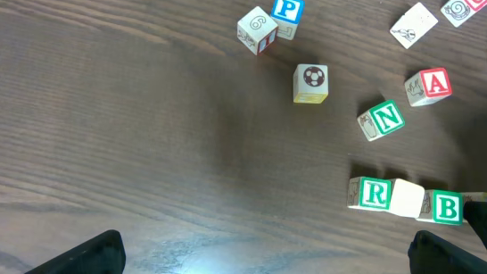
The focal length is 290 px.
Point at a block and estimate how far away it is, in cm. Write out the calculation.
Position in the image: (257, 28)
Edge pixels: (243, 17), (269, 43)
Apparent size = sqrt((269 - 243)^2 + (43 - 17)^2) = 37 px
Actual size ≈ 3.6 cm
Depth = focal length * actual size / apparent size = 290 * 3.6 / 37 = 28.2 cm
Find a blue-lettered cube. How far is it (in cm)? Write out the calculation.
Position in the image: (289, 5)
Edge pixels: (271, 12), (299, 20)
Apparent size = sqrt((299 - 271)^2 + (20 - 12)^2) = 29 px
Actual size ≈ 3.0 cm
Depth = focal length * actual size / apparent size = 290 * 3.0 / 29 = 30.0 cm
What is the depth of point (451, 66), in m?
0.334
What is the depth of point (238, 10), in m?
0.324
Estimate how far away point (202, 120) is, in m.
0.297
